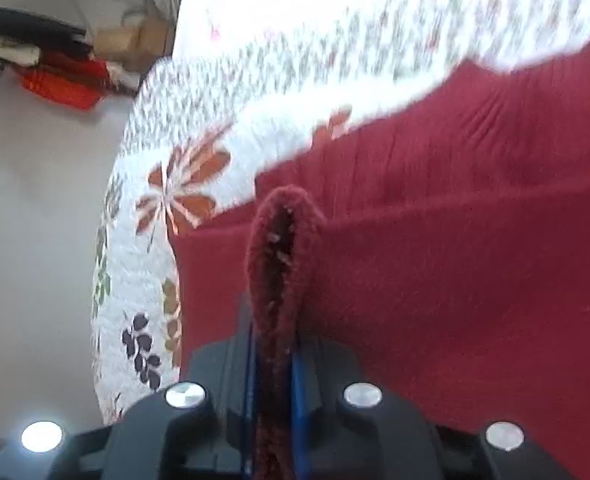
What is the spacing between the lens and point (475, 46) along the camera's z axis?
0.307 metres

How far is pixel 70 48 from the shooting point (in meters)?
1.977

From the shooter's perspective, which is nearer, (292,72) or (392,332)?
(392,332)

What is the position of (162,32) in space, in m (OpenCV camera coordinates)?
(-0.763, -1.187, 2.371)

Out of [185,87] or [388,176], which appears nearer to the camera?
[388,176]

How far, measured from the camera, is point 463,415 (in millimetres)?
189

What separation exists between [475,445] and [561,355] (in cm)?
13.4

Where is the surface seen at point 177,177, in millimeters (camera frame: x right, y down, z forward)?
(-130, -68, 491)

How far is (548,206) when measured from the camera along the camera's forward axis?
0.610ft

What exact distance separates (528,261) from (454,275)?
36 millimetres

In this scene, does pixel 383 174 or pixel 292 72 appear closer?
pixel 383 174

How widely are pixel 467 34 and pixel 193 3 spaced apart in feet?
3.396

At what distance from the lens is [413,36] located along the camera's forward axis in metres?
0.349

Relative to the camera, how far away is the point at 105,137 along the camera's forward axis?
2488 mm

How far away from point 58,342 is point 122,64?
167.2 cm

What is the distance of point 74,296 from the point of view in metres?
2.445

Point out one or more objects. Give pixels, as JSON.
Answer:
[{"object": "ribbed sleeve cuff", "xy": [279, 258]}]

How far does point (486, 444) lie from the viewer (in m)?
0.068
